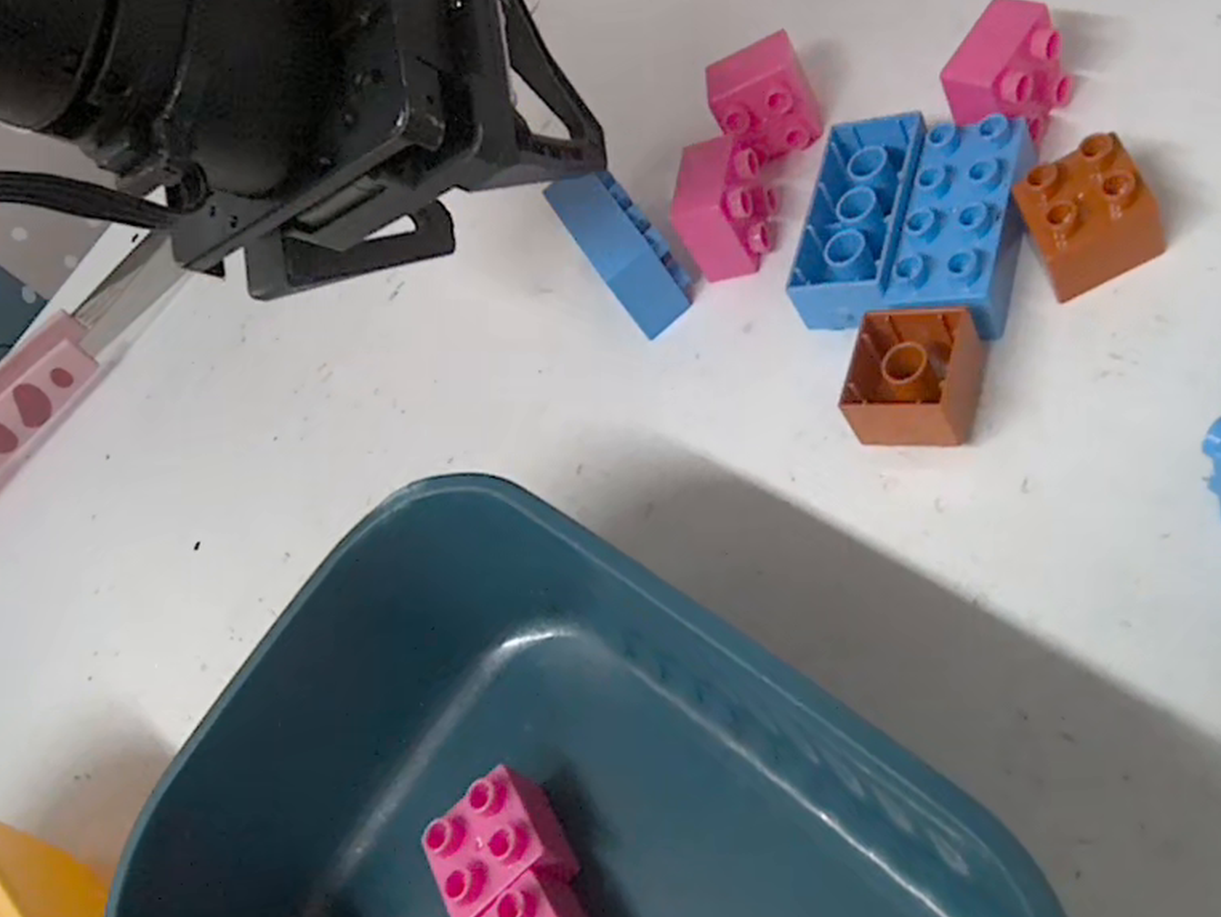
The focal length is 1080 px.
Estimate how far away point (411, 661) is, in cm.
33.4
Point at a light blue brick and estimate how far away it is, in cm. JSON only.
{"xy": [867, 157], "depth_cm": 34.9}
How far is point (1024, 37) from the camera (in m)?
0.327
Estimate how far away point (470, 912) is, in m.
0.289
